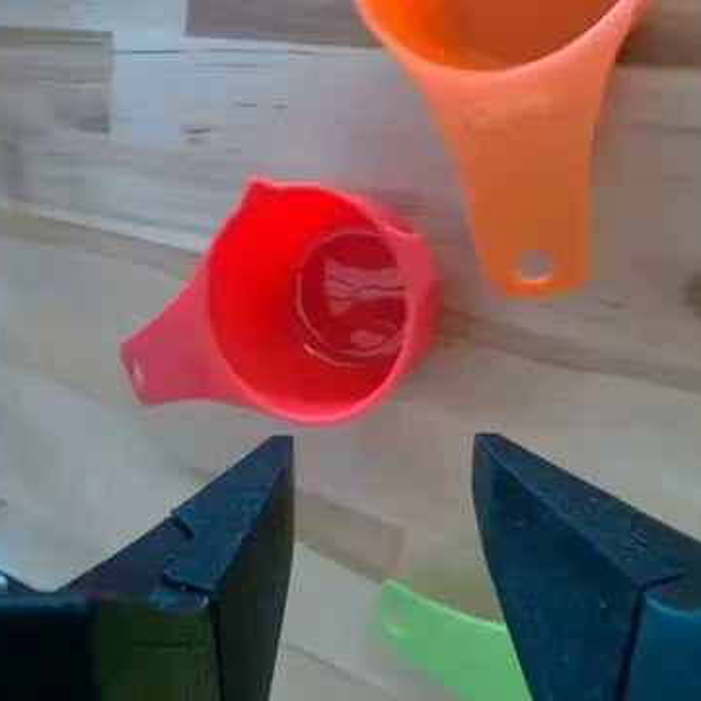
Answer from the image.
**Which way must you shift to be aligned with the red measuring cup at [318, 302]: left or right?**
left

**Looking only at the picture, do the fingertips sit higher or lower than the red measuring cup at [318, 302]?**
lower

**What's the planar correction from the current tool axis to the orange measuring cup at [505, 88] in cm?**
right 3.4 centimetres, then up 6.2 centimetres

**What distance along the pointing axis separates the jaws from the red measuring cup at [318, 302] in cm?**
about 15.1 centimetres

